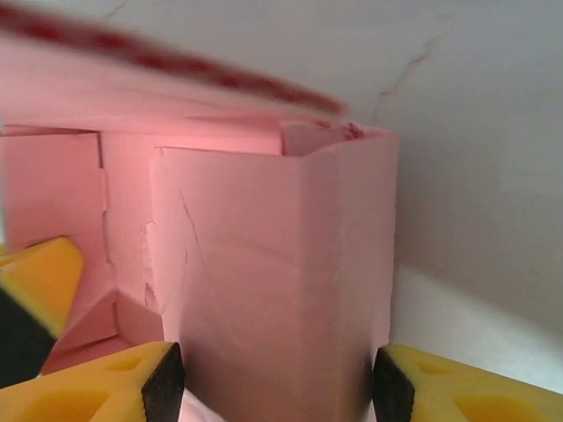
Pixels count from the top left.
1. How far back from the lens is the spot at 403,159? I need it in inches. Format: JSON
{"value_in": 4.3}
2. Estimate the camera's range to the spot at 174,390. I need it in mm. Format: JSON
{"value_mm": 90}
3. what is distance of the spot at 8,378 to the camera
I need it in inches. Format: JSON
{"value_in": 6.4}
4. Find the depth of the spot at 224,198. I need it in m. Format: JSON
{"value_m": 0.084}
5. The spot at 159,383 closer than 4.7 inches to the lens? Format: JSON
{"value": true}
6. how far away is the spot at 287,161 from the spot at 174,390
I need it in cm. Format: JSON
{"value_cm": 5.3}
